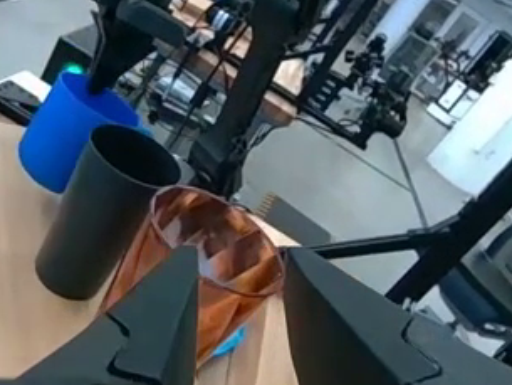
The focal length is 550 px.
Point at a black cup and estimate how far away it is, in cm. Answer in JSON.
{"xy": [113, 202], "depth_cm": 38.3}
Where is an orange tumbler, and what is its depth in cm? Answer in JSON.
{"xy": [193, 219], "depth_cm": 35.3}
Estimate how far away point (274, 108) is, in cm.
180.6
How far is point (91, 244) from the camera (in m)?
0.41
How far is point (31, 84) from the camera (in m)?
0.99
